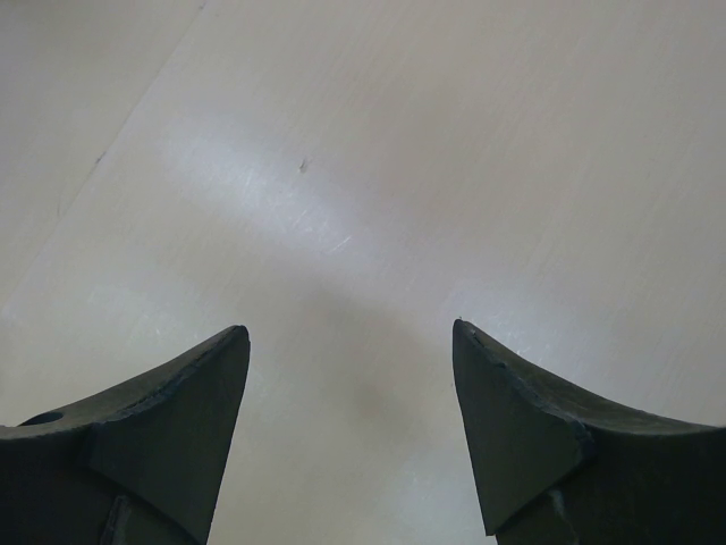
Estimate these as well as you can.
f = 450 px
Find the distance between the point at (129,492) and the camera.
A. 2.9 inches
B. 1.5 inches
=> A
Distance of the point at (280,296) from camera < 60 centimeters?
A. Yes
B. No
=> A
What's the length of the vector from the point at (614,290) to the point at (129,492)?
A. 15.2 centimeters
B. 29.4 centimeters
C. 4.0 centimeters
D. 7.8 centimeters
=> B
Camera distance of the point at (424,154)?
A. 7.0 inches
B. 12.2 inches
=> B
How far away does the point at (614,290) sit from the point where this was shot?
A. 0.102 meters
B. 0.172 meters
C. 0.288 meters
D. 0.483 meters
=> C
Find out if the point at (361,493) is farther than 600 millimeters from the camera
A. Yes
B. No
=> B
